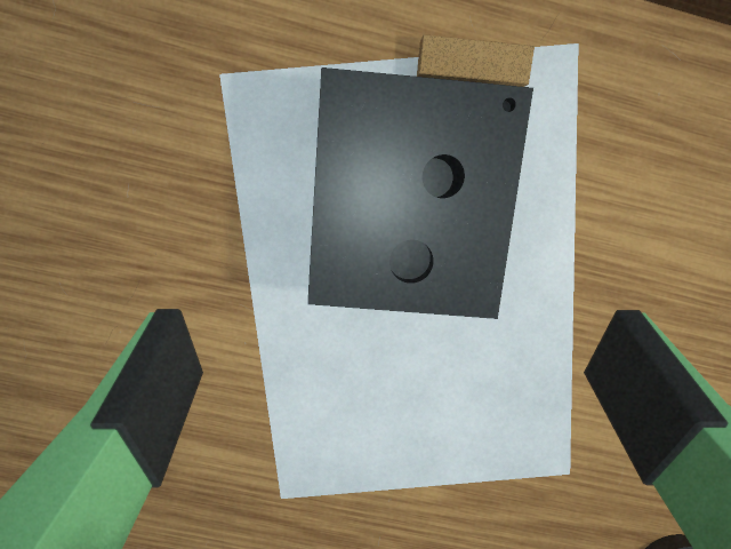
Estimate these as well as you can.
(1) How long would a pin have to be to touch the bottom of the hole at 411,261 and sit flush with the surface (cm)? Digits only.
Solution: 1.6
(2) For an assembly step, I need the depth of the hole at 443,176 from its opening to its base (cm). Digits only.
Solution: 4.1
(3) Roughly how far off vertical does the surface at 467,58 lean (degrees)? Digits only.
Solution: 90
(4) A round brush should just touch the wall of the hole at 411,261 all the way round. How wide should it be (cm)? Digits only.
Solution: 3.6
